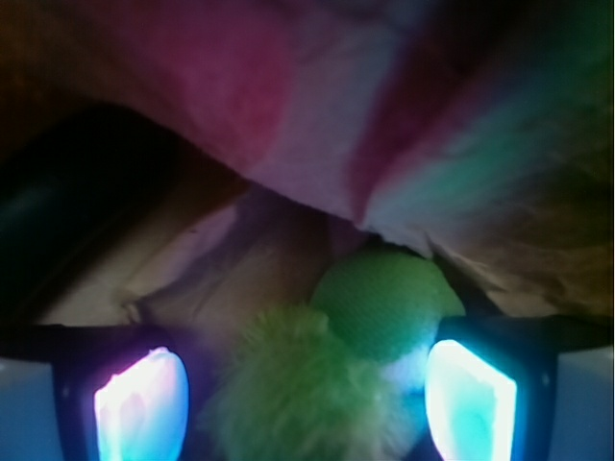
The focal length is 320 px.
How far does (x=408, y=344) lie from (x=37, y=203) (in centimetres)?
8.5

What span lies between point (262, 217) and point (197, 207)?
0.053 ft

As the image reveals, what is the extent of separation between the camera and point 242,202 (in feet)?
0.262

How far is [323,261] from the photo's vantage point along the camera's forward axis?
0.082 m

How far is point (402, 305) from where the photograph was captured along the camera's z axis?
7.3 cm

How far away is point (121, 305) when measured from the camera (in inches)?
2.85

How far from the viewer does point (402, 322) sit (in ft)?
0.237

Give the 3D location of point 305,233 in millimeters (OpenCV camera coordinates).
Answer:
(3, 0, 82)

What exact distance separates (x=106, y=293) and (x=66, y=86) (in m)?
0.051

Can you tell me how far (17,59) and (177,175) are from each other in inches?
1.82

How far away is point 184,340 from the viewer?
0.075 metres

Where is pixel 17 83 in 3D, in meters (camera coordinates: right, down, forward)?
(-0.066, -0.037, 0.069)

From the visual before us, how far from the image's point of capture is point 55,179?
62 mm

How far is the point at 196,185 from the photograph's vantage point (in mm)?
79

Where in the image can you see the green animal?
(317,394)
